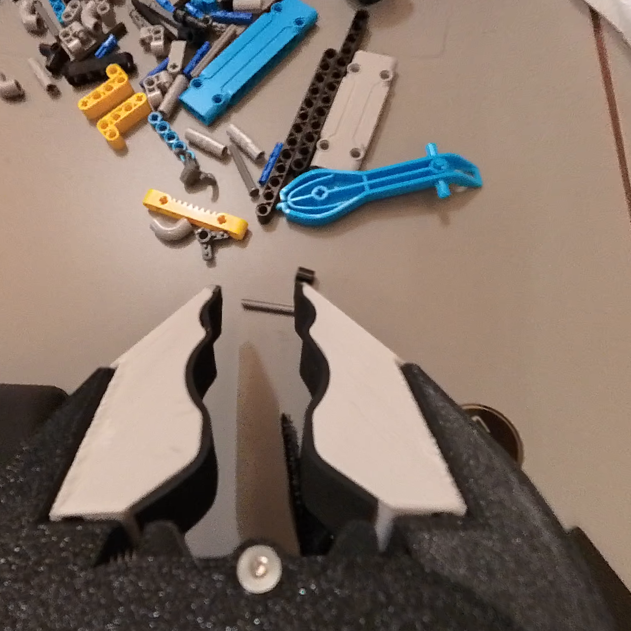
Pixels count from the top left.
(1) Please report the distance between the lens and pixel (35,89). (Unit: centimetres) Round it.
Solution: 20 cm
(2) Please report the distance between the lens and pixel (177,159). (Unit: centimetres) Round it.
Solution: 20 cm
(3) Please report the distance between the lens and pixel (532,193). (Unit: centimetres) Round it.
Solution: 20 cm
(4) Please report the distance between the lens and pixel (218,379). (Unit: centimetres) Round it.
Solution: 17 cm
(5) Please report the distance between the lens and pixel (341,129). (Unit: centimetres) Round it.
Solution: 20 cm
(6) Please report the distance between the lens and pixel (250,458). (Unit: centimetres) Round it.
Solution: 16 cm
